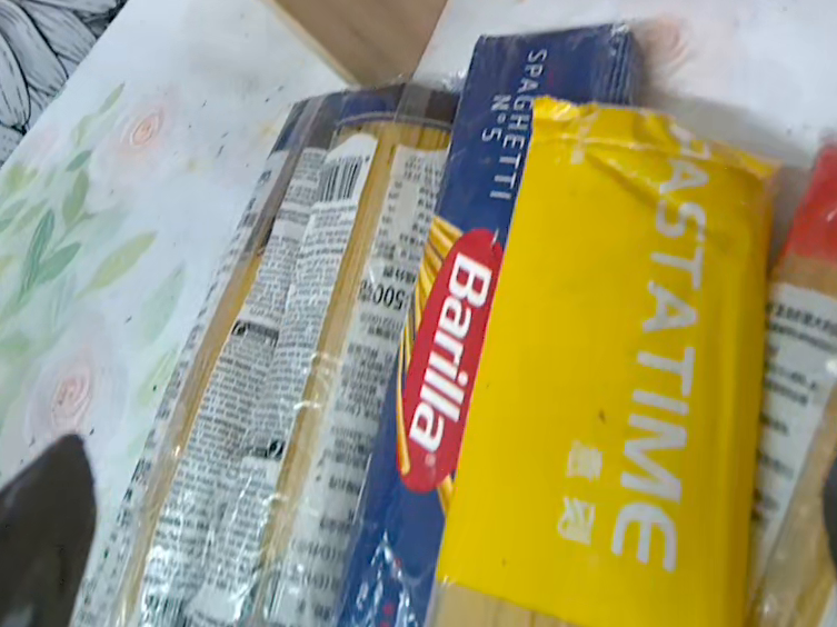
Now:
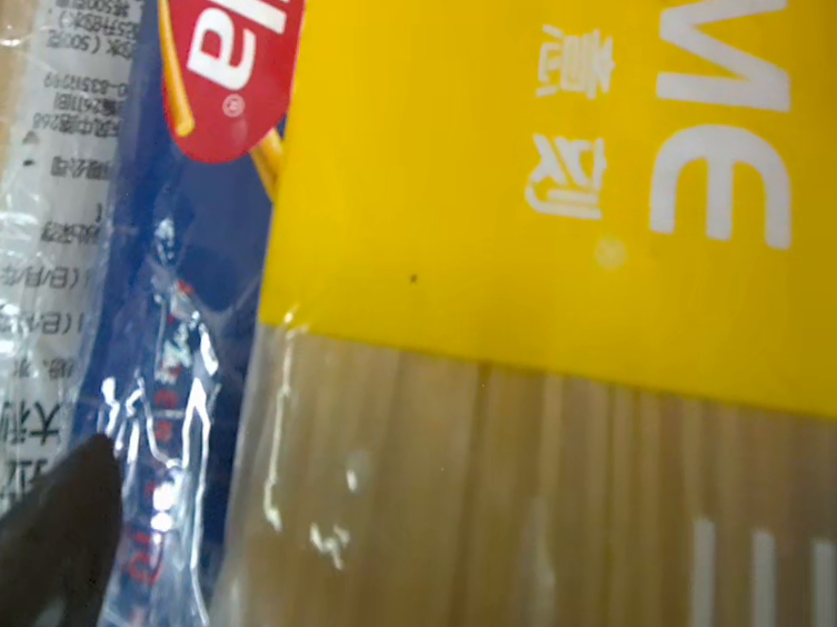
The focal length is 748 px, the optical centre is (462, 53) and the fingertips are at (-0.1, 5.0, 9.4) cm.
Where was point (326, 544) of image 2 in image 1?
out of view
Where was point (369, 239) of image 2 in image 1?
[485, 540]
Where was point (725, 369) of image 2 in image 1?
out of view
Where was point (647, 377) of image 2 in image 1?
out of view
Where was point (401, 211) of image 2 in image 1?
[500, 528]
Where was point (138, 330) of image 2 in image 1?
[371, 587]
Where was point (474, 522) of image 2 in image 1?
out of view
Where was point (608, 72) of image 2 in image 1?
[599, 469]
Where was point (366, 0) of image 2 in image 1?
[493, 416]
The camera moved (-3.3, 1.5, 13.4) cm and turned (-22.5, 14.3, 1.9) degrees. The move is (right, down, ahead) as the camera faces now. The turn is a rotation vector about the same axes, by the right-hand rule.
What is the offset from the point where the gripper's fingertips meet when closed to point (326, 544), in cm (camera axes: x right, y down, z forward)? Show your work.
Same point in image 1: out of view, so can't triangulate
Depth by eye ≈ 8.4 cm
Right of the camera ≈ -1.5 cm
Down from the camera ≈ 5.2 cm
Offset = (right, down, depth) - fingertips = (-1.5, 5.2, 8.4) - (-0.1, 5.0, 9.4) = (-1.4, 0.2, -1.0) cm
Would closing now pinch that exact spot? yes
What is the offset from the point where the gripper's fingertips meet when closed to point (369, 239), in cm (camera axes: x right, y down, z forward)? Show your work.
Same point in image 1: (485, 540)
Lens distortion: small
Corrected for the turn = (485, 540) rotated by (22.5, -14.3, -1.9) degrees = (314, 199)
Disparity in x = 314 - 369 = -55 px
Pixels from centre = 314 - 462 = -148 px
Depth = (focal length × move right - pixels from centre × move ahead) / disparity = (748 × (-3.3) - (-148) × 13.4) / (-55) = (-2468.4 - (-1983.2)) / (-55) = -485.2 / (-55) = 8.8 cm
Right of the camera = (x - centre x) × depth / focal length = (369 - 462) × 8.8 / 748 = -1.1 cm
Down from the camera = (y - centre y) × depth / focal length = (239 - 53) × 8.8 / 748 = 2.2 cm
Offset = (right, down, depth) - fingertips = (-1.1, 2.2, 8.8) - (-0.1, 5.0, 9.4) = (-1.0, -2.8, -0.6) cm
Would closing now pinch that exact spot? no
